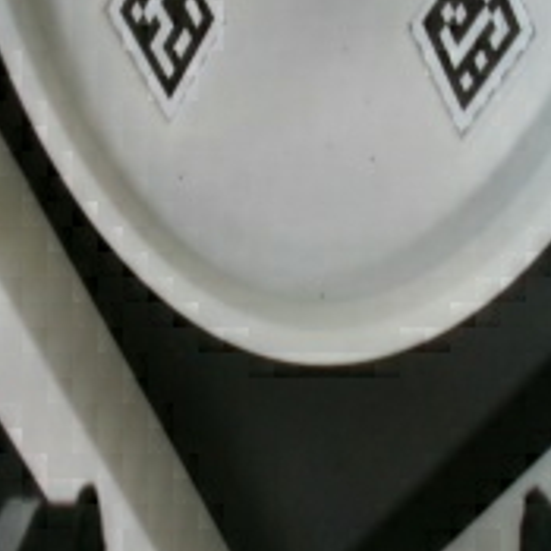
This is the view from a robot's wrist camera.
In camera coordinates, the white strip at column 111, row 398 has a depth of 0.161 m.
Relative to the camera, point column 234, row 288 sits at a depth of 0.157 m.
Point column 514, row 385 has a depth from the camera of 0.166 m.
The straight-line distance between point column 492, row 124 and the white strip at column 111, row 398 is 0.127 m.
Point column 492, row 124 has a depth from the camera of 0.149 m.
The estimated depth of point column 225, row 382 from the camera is 0.171 m.
